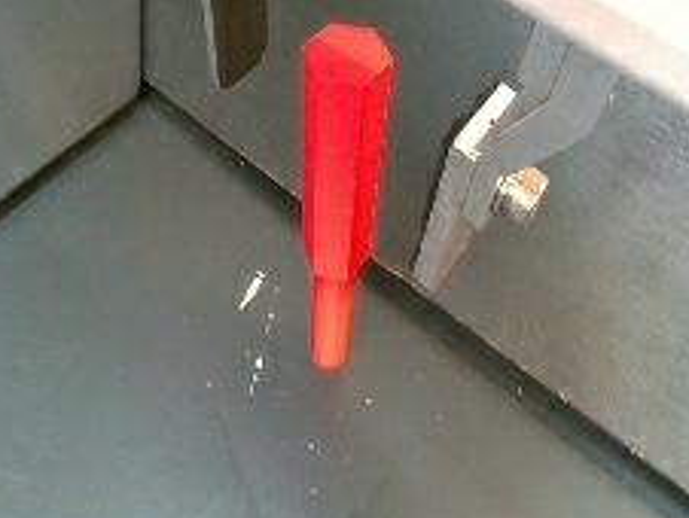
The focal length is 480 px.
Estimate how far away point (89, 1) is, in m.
0.257
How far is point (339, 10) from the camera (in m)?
0.217
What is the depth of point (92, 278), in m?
0.211
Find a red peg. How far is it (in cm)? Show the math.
Location: (339, 193)
Endpoints: (300, 196), (376, 196)
Span in the image = 376 - 300 = 76 px
True span ≈ 2.2 cm
Depth = focal length · true span / span in the image = 480 · 2.2 / 76 = 13.9 cm
